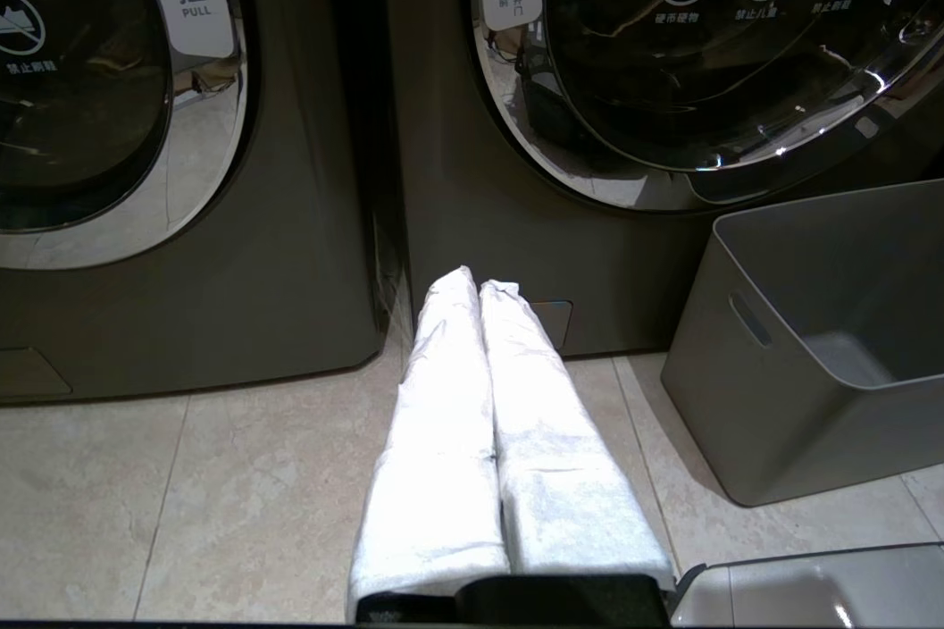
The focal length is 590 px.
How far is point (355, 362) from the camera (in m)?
0.929
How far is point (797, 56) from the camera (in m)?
0.593
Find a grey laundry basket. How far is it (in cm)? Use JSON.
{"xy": [877, 277], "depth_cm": 85.2}
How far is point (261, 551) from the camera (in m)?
0.772
